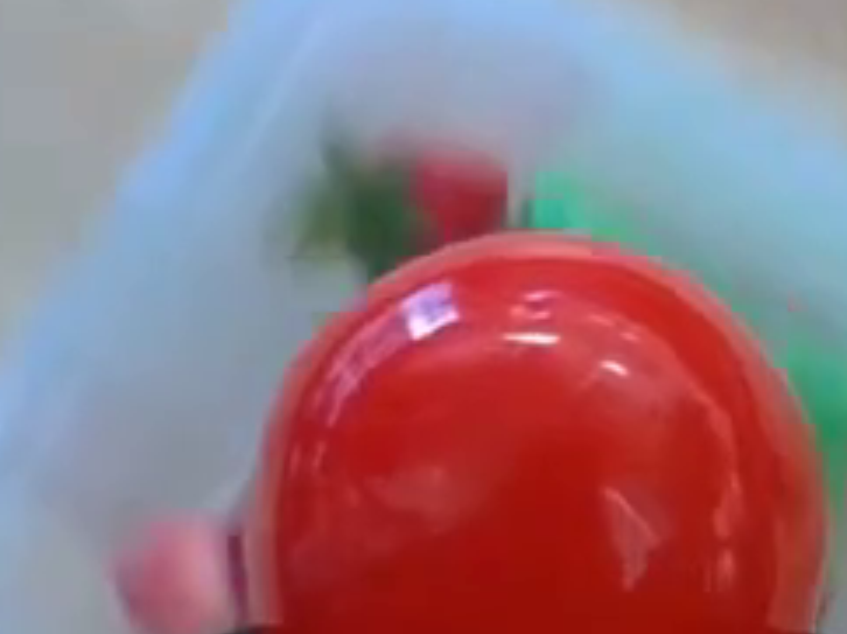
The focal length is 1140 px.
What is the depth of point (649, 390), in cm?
9.4
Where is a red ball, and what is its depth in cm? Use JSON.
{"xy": [533, 541], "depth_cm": 9.1}
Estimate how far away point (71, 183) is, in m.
0.28
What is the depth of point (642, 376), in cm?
9.4
